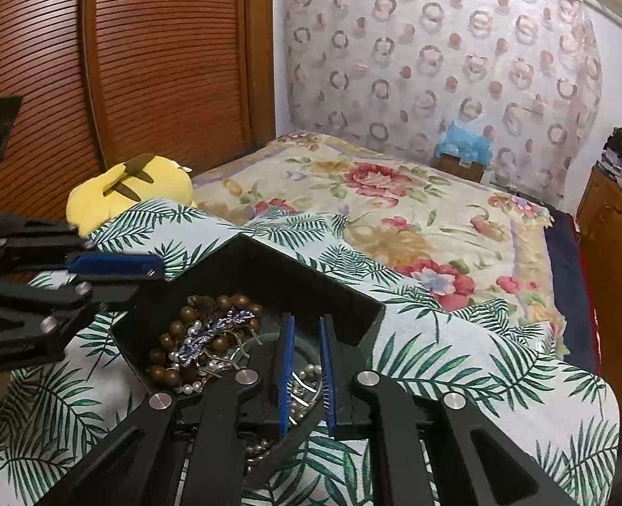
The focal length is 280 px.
range to the wooden beads at x=169, y=343 (centimeters): 18
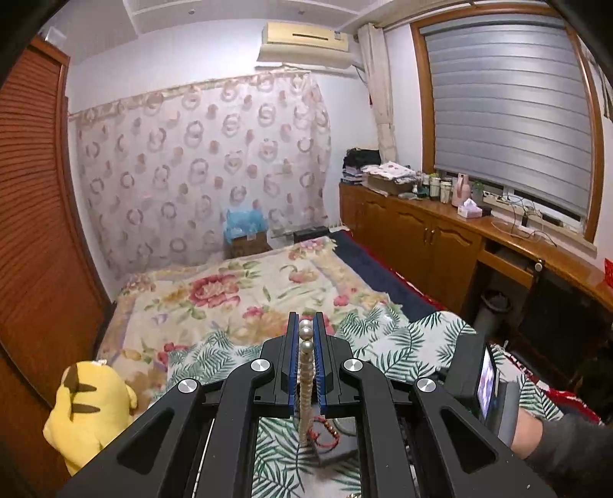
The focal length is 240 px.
range to pixel x=282, y=446 (centimeters): 26
